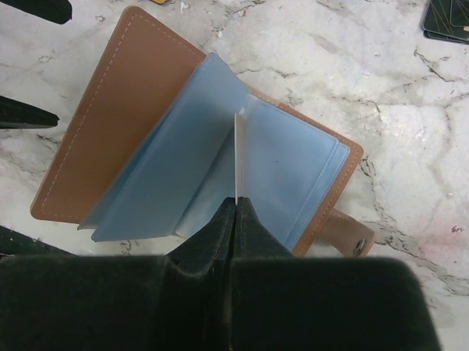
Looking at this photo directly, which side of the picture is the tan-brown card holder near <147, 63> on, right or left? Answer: left
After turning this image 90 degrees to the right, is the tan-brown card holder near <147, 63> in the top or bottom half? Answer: top
